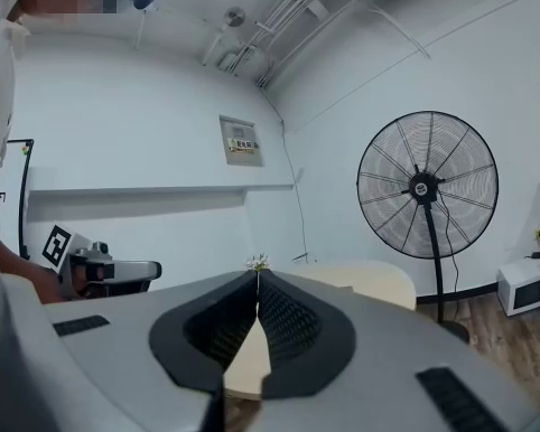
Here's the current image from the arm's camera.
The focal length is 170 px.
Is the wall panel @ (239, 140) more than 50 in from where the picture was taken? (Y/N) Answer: Y
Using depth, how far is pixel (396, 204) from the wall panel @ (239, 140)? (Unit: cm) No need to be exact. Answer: 151 cm
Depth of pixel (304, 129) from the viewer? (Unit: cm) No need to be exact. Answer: 188 cm
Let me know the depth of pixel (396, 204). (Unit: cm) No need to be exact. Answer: 89 cm
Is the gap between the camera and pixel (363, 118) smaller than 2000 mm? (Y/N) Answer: Y
